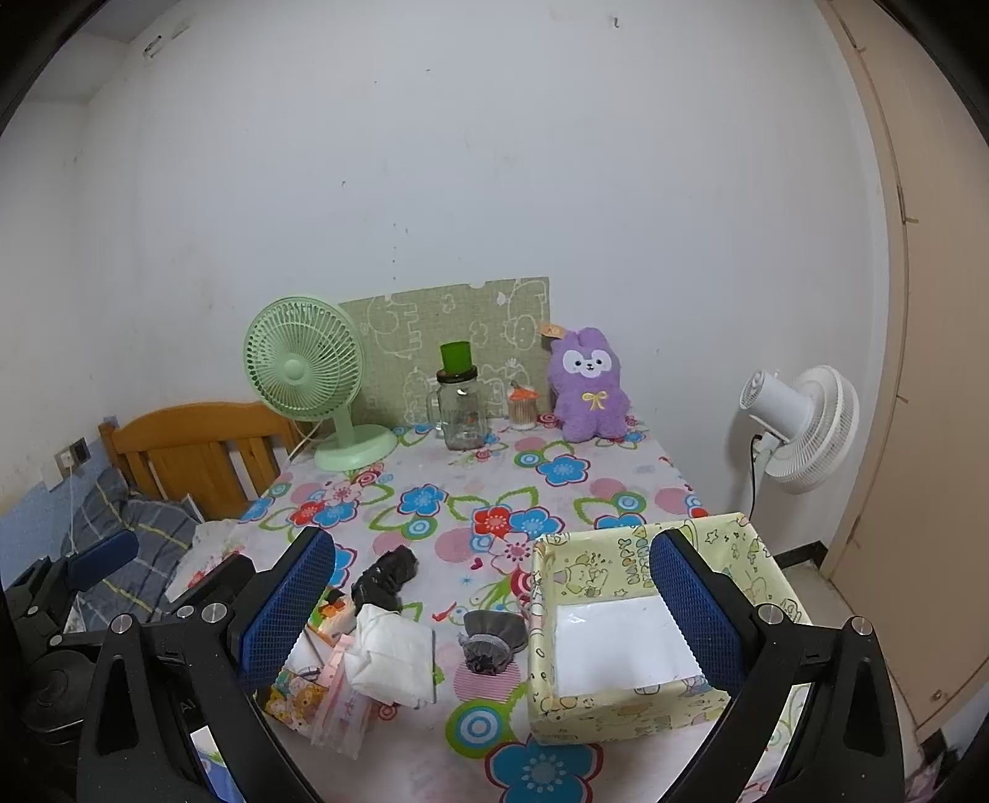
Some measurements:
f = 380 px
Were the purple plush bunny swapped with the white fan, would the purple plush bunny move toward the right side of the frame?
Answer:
Yes
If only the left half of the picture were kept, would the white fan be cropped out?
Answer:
Yes
